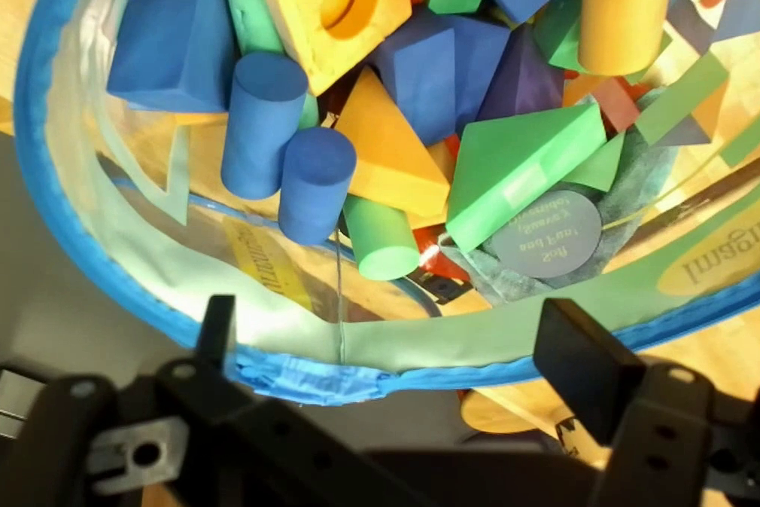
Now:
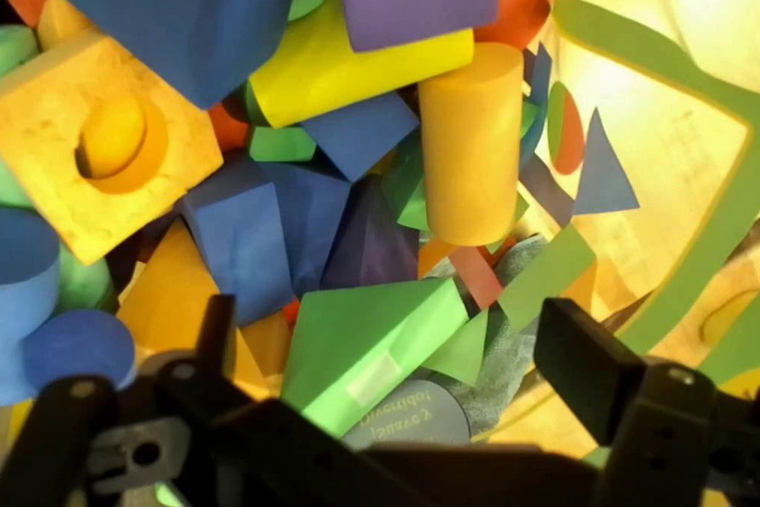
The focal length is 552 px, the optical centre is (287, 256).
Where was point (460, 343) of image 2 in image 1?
[597, 161]
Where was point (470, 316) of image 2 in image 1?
[608, 139]
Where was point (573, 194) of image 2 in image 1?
[714, 24]
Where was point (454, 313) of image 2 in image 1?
[595, 135]
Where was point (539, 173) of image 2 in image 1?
[685, 10]
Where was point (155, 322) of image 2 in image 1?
[359, 142]
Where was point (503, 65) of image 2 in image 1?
out of view
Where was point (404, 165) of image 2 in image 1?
[558, 11]
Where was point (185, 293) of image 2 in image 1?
[379, 121]
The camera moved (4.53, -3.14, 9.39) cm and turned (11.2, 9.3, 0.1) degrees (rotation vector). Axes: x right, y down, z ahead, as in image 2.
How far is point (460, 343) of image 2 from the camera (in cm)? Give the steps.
In image 1: (597, 161)
Lens distortion: small
Without the rotation = (597, 161) rotated by (-11.2, -9.3, -0.1) degrees = (485, 272)
Disparity in y = 272 - 343 = -71 px
Pixels from centre = 272 - 256 = 16 px
Depth = (focal length · move down - pixels from centre · move ahead) / disparity = (552 · (-3.14) - 16 · 9.39) / (-71) = (-1733.28 - 150.24) / (-71) = -1883.52 / (-71) = 26.5 cm
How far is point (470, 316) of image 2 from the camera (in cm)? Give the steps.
In image 1: (608, 139)
Lens distortion: small
Without the rotation = (608, 139) rotated by (-11.2, -9.3, -0.1) degrees = (492, 253)
Disparity in y = 253 - 316 = -63 px
Pixels from centre = 253 - 256 = -3 px
Depth = (focal length · move down - pixels from centre · move ahead) / disparity = (552 · (-3.14) - (-3) · 9.39) / (-63) = (-1733.28 - (-28.17)) / (-63) = -1705.11 / (-63) = 27.1 cm
